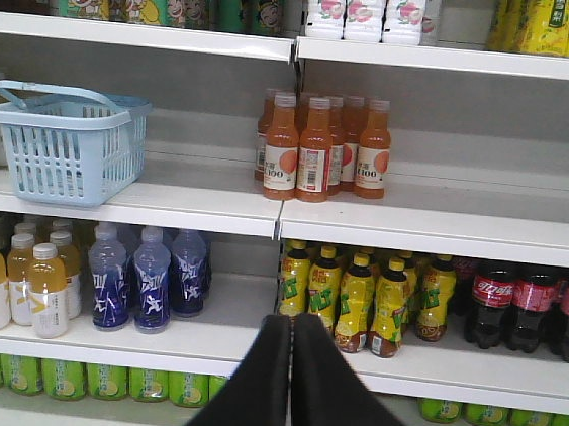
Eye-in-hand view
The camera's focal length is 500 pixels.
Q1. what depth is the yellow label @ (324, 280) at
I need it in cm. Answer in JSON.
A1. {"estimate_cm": 100.5}

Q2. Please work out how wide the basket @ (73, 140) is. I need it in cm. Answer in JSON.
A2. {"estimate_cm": 25.7}

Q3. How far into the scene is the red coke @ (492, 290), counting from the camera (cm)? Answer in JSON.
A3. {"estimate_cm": 103.6}

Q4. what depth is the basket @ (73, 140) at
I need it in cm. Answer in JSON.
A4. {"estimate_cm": 79.7}

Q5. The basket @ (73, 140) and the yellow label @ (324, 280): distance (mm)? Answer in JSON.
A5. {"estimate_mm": 522}

